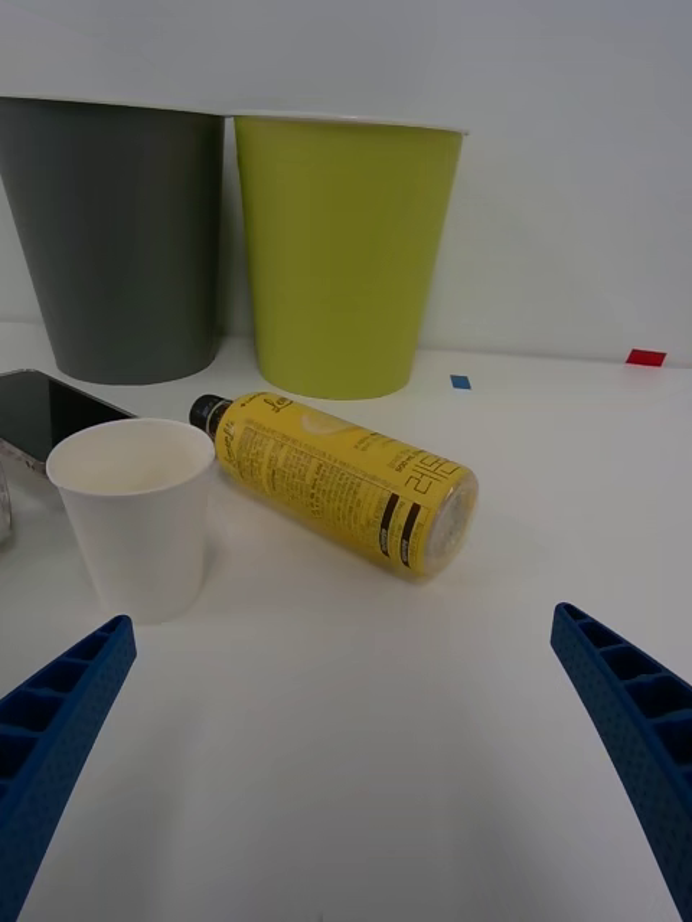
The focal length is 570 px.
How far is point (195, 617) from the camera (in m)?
0.285
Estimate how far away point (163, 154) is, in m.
0.433
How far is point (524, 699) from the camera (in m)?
0.255
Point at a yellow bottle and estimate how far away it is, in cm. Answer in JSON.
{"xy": [339, 483], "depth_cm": 31.2}
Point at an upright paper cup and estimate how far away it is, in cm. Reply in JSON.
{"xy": [134, 512], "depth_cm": 23.4}
